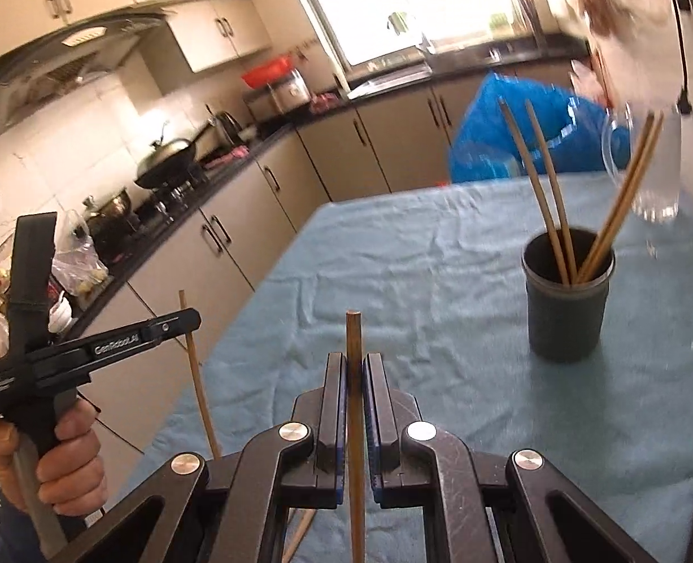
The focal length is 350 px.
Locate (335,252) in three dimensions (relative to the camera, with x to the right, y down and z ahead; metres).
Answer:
(-0.018, -0.048, 0.575)

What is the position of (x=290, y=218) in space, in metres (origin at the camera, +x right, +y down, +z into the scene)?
(-0.267, -0.301, 1.623)

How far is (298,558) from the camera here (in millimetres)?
224

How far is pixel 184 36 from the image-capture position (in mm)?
1275

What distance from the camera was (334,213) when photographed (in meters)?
0.698

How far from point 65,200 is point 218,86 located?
1.225 meters

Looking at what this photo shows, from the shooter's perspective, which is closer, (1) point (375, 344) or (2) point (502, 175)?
(1) point (375, 344)

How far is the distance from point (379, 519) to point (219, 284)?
115.2 centimetres

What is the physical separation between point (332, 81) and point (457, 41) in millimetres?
811

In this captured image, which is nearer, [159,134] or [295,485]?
[295,485]

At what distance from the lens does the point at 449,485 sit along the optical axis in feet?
0.189

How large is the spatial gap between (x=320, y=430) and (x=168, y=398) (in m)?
1.166

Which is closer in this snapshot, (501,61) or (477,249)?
(477,249)

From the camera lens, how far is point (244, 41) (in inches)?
64.41

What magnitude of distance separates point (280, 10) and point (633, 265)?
2.284 meters

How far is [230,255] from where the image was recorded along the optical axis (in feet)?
4.251

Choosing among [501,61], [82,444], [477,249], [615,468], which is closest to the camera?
[82,444]

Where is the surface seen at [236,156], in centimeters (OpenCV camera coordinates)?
(-49.2, -55.7, 142.1)

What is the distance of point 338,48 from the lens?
1.852m

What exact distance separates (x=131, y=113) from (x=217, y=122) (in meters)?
0.535

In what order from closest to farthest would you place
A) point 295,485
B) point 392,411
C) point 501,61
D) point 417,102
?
1. point 295,485
2. point 392,411
3. point 501,61
4. point 417,102

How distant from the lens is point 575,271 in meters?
0.256

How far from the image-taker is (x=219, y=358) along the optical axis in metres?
0.476
